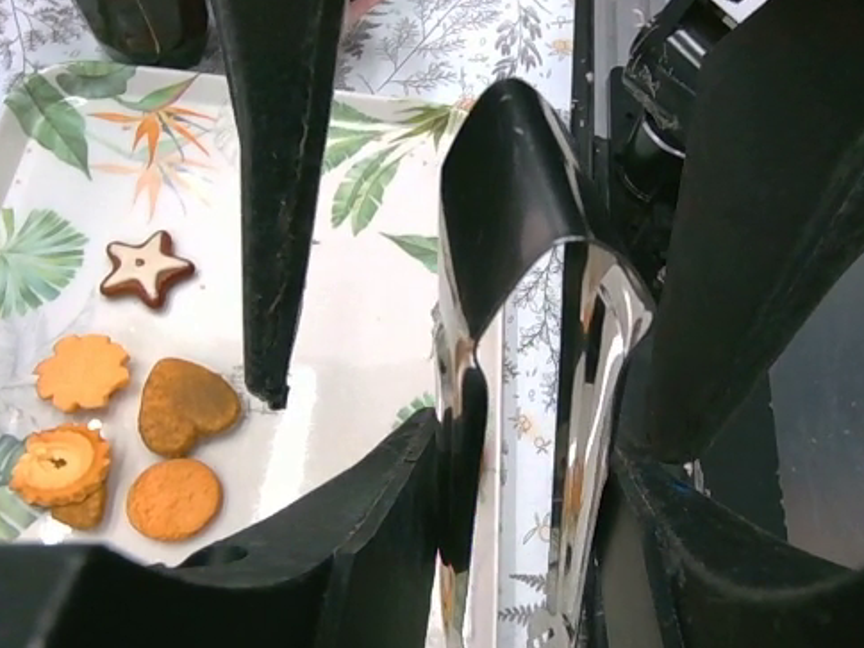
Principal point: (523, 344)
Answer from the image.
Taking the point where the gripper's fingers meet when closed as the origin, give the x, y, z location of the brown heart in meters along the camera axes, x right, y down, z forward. [-0.171, 0.013, 0.212]
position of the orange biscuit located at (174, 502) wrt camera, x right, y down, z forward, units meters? [-0.174, 0.079, 0.346]
